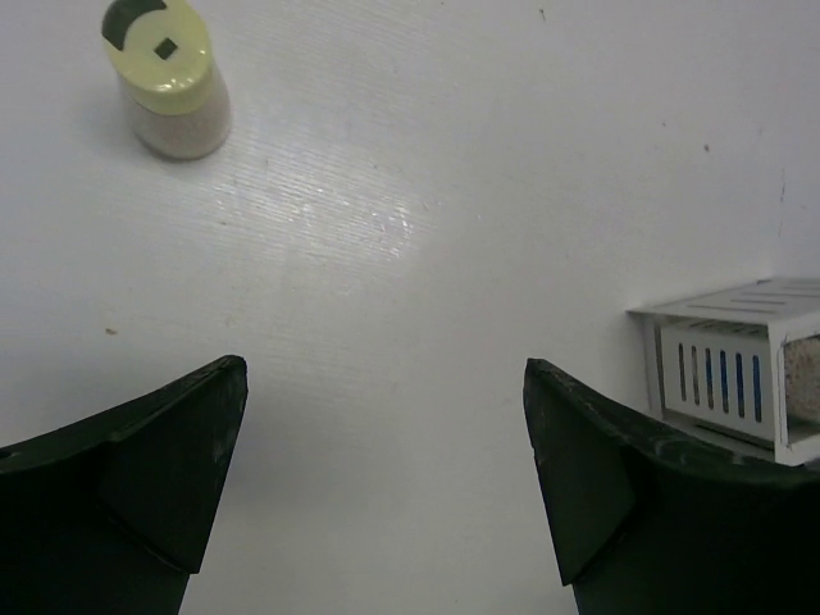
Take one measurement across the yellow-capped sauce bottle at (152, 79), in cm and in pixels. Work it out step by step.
Real span ~ 4.9 cm
Endpoints: (120, 90), (213, 61)
Span in pixels = sqrt((213 - 120)**2 + (90 - 61)**2) = 97 px
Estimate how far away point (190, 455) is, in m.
0.112
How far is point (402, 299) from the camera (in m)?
0.389
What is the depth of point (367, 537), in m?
0.392
